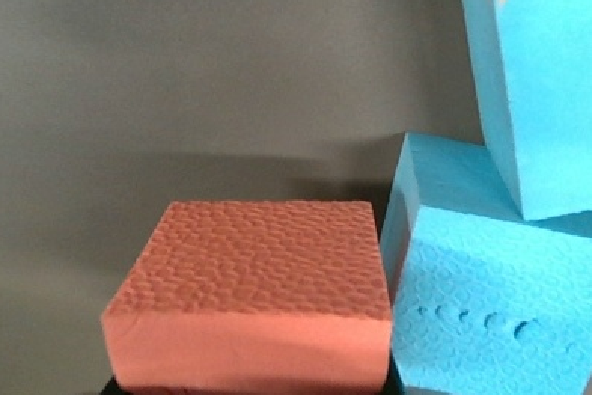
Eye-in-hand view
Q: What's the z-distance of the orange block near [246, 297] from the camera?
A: approx. 126 millimetres
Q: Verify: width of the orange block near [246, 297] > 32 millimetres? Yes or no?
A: yes
